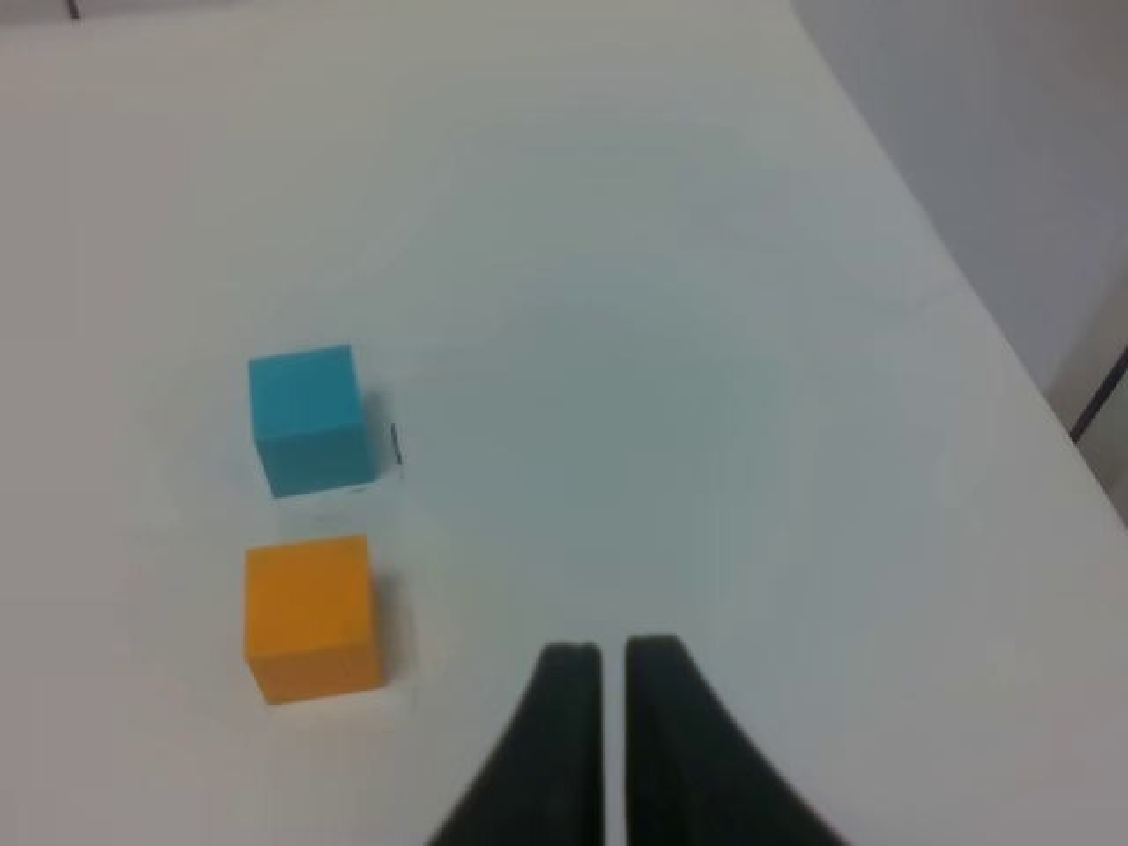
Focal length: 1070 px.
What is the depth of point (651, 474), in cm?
44.1
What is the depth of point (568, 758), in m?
0.090
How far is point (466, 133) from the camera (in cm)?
58.6
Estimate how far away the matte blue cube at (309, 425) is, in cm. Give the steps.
Real size ~ 5.4 cm
Edge pixels: (297, 353), (321, 489)
Size in pixels = sqrt((321 - 297)**2 + (489 - 353)**2) = 138 px
Distance = focal length * real size / size in pixels = 1070 * 5.4 / 138 = 41.9 cm
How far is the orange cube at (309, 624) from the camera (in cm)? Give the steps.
Real size ~ 5.2 cm
Edge pixels: (299, 543), (319, 695)
Size in pixels = sqrt((319 - 299)**2 + (695 - 543)**2) = 153 px
Distance = focal length * real size / size in pixels = 1070 * 5.2 / 153 = 36.4 cm
